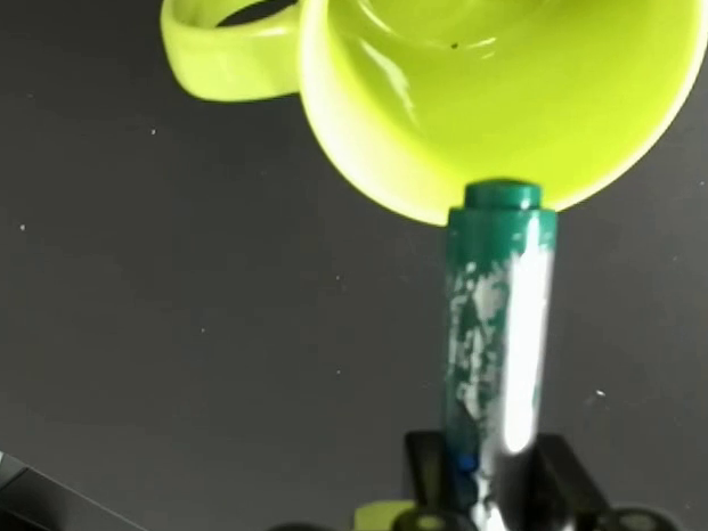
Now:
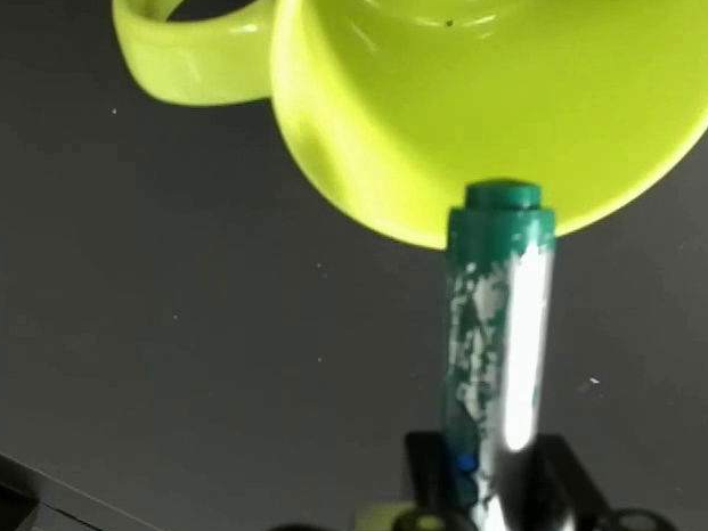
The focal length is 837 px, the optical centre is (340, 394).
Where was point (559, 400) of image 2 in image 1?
[561, 405]
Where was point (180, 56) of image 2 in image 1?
[217, 59]
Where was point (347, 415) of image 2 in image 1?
[363, 429]
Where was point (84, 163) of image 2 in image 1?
[124, 181]
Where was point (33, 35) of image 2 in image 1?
[83, 63]
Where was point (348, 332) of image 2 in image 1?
[364, 344]
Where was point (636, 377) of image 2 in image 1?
[640, 390]
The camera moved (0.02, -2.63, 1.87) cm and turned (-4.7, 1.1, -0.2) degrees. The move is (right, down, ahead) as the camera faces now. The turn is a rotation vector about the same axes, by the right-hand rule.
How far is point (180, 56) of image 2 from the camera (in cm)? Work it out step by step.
Match in image 1: (217, 59)
Lens distortion: small
Corrected for the turn = (217, 59) rotated by (4.7, -1.1, 0.2) degrees = (197, -25)
Shift in y = -25 - 56 = -81 px
Pixels from centre = -25 - 394 = -419 px
Depth = (focal length · move down - pixels from centre · move ahead) / shift = (837 · (-2.63) - (-419) · 1.87) / (-81) = (-2201.31 - (-783.53)) / (-81) = -1417.78 / (-81) = 17.5 cm
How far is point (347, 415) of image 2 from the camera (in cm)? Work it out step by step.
Match in image 1: (363, 429)
Lens distortion: small
Corrected for the turn = (363, 429) rotated by (4.7, -1.1, 0.2) degrees = (347, 360)
Shift in y = 360 - 415 = -55 px
Pixels from centre = 360 - 394 = -34 px
Depth = (focal length · move down - pixels from centre · move ahead) / shift = (837 · (-2.63) - (-34) · 1.87) / (-55) = (-2201.31 - (-63.58)) / (-55) = -2137.73 / (-55) = 38.9 cm
